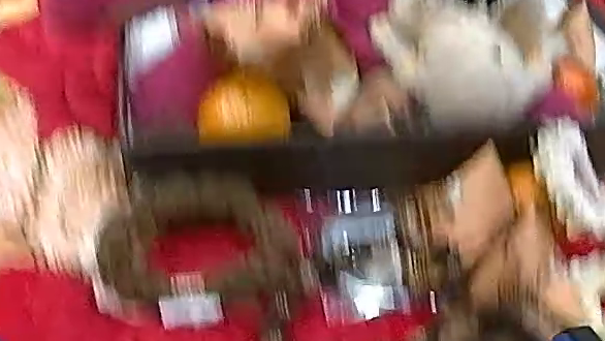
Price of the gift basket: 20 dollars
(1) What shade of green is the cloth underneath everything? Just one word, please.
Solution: Red
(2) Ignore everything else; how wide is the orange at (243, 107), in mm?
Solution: The orange at (243, 107) is approximately 39 mm in width.
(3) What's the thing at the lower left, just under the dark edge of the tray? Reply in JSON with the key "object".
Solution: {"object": "brown ring-shaped item with a white tag"}
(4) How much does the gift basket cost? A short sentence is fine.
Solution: The gift basket costs 20 dollars.
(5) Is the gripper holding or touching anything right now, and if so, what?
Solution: The picture is too blurry to make out the gripper, so I can't tell whether it's holding or touching anything.
